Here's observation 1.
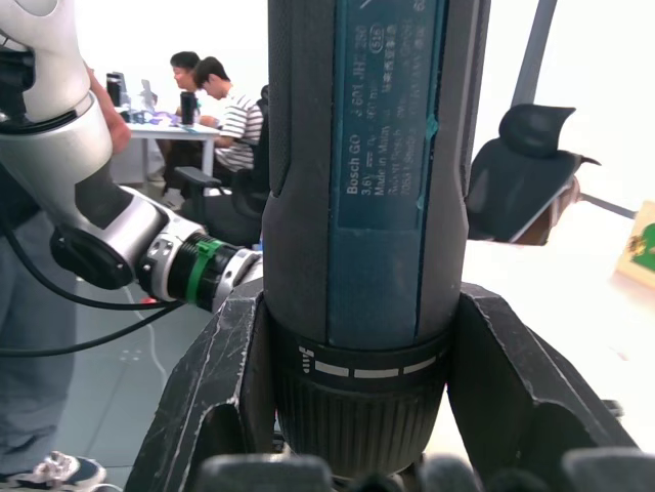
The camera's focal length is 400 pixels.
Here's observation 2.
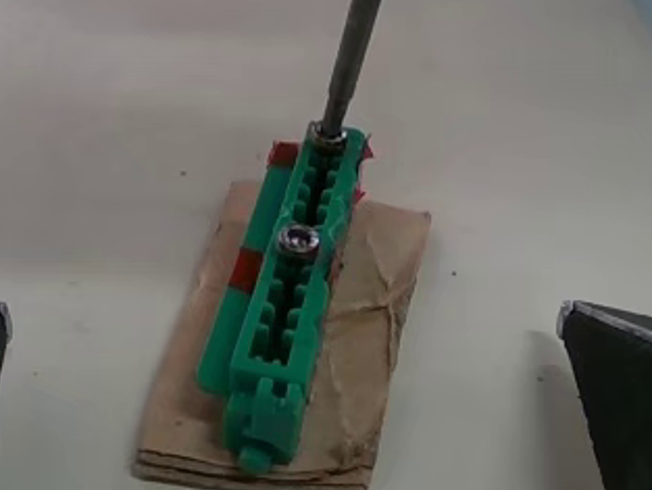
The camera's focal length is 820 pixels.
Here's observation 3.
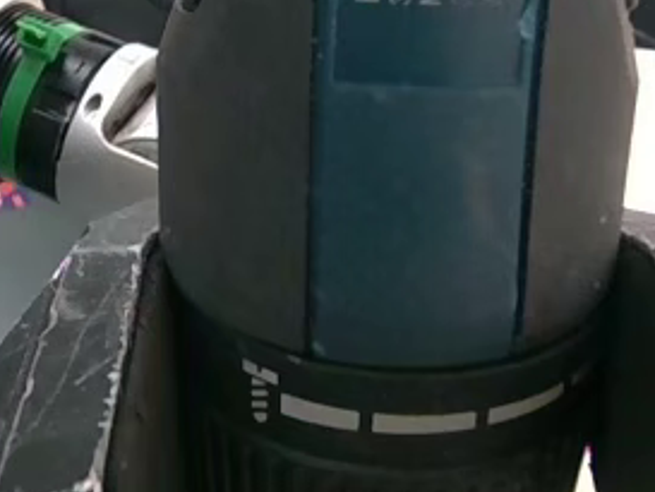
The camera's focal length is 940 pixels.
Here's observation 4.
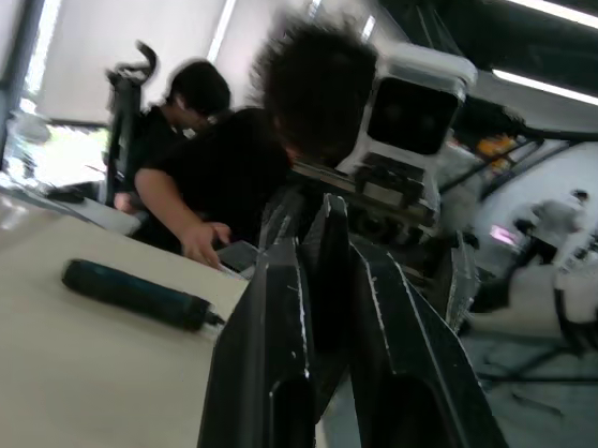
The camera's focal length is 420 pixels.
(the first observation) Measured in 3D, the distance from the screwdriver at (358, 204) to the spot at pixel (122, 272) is 280 millimetres.
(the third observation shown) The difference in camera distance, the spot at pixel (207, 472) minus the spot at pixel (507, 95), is 21 millimetres.
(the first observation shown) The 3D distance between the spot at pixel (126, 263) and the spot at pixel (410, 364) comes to 270 millimetres.
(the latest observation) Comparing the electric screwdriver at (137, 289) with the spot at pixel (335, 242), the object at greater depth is the electric screwdriver at (137, 289).
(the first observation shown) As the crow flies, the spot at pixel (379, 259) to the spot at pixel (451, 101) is 27 millimetres.
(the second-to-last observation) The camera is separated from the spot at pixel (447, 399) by 72 millimetres.
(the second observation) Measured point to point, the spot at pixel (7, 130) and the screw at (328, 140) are 59 millimetres apart.
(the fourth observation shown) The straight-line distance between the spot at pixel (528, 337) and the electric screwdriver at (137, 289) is 394 millimetres.
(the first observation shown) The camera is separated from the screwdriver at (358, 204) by 63 millimetres.
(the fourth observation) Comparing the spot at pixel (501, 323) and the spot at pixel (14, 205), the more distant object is the spot at pixel (14, 205).
